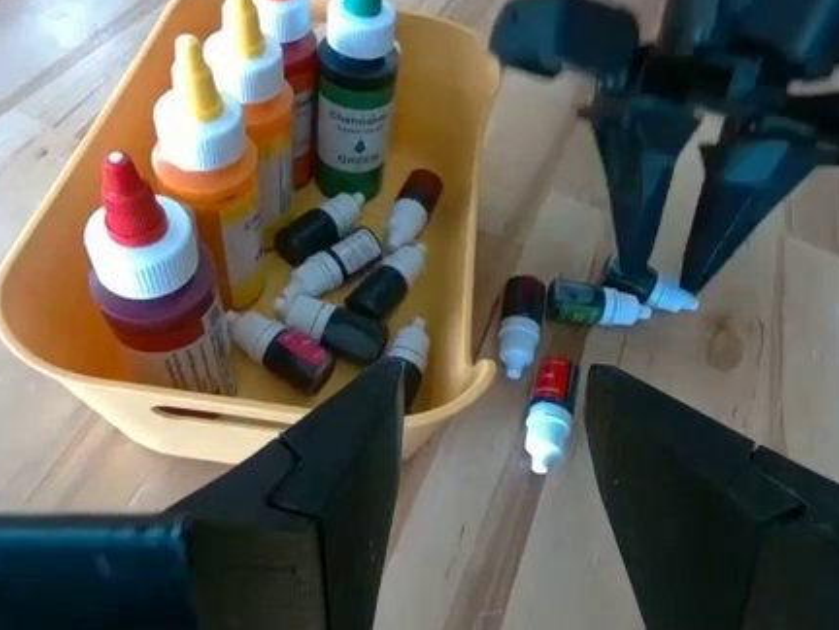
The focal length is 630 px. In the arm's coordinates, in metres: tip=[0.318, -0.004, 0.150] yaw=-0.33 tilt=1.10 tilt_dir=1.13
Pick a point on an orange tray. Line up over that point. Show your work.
Orange tray: at (59, 347)
Where the gripper would land: (390, 619)
Gap right in the image ≈ -0.110 m
Gap up in the image ≈ 0.050 m
Image right, in the arm's axes = (cos(yaw), sin(yaw)) = (cos(-0.33), sin(-0.33)) = (0.946, -0.324)
Image up, in the arm's axes = (-sin(yaw), cos(yaw)) = (0.324, 0.946)
Move = gap right × image right + gap up × image up = -0.110 × (0.946, -0.324) + 0.050 × (0.324, 0.946) = (-0.088, 0.083) m
New position = tip + move = (0.318, -0.004) + (-0.088, 0.083) = (0.230, 0.079) m
Distance to move = √((-0.088)² + 0.083²) = 0.121 m
Lined up before the move (within 0.02 m)? 0.121 ≥ 0.02, so no
